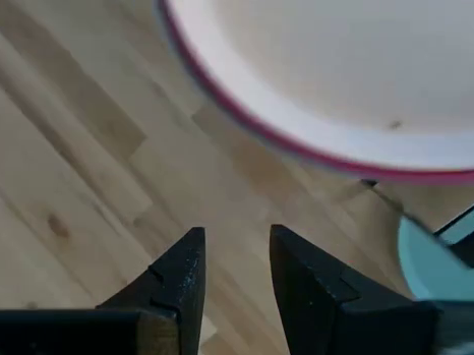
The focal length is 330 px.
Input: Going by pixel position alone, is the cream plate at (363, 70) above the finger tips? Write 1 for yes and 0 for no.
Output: 1
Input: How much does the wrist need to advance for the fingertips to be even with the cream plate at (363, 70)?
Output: Around 35 millimeters
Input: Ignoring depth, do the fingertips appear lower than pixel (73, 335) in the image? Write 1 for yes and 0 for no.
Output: 0
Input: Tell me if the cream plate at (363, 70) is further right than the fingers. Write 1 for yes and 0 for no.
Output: 1
